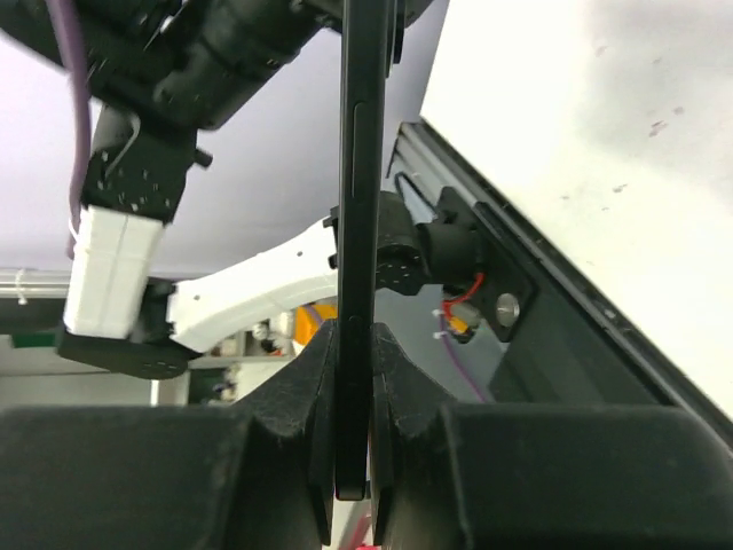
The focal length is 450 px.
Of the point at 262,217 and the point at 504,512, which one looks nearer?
the point at 504,512

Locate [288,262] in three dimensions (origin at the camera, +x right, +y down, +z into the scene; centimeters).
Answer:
(-7.1, -1.0, 42.1)

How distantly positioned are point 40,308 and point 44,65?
17.41 inches

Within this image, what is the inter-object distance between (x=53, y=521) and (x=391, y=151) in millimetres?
705

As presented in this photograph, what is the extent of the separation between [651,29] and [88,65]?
332mm

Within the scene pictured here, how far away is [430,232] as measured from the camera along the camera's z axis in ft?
1.429

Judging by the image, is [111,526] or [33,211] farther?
[33,211]

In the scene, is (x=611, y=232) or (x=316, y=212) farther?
(x=316, y=212)

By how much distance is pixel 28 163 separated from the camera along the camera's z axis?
566 mm

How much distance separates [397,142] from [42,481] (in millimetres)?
694

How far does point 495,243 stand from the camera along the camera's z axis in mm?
428

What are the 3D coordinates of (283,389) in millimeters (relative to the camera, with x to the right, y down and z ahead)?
(-16, 22, 87)

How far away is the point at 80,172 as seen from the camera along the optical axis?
279 mm

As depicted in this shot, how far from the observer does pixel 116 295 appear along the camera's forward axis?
0.374 metres

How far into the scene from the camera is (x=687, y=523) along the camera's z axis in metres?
0.029

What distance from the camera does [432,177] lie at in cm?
57.6

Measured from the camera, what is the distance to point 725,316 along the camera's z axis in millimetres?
237

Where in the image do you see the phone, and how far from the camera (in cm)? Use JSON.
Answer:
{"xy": [355, 229], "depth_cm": 9.7}
